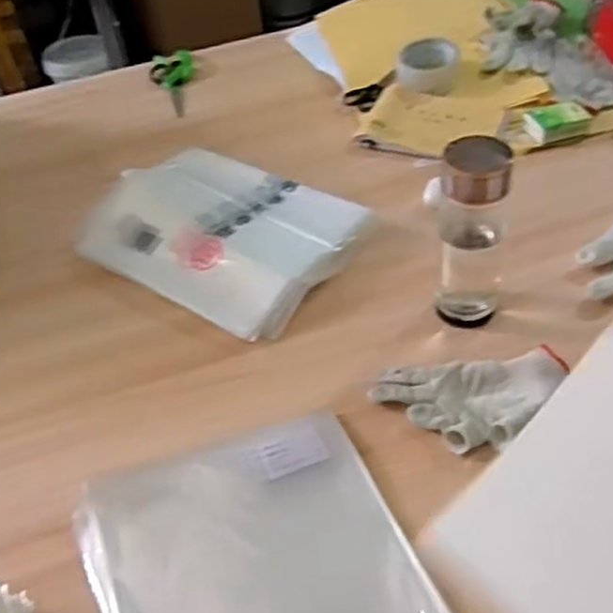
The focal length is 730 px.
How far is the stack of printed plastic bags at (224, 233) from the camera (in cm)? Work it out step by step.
Opposite edges: (121, 175), (325, 282)
Physical size parallel to the image plane ≈ 27.3 cm
Size in pixels = sqrt((325 - 121)^2 + (282 - 175)^2) = 230 px
Depth = focal length * physical size / size in pixels = 730 * 27.3 / 230 = 86.6 cm
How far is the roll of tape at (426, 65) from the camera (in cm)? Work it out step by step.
Opposite edges: (395, 66), (459, 66)
Physical size parallel to the image plane ≈ 9.1 cm
Size in pixels = 459 - 395 = 64 px
Depth = focal length * physical size / size in pixels = 730 * 9.1 / 64 = 103.8 cm
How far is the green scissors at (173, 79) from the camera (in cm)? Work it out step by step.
Opposite edges: (180, 50), (180, 118)
Physical size parallel to the image plane ≈ 10.7 cm
Size in pixels = 118 - 50 = 68 px
Depth = focal length * physical size / size in pixels = 730 * 10.7 / 68 = 114.9 cm
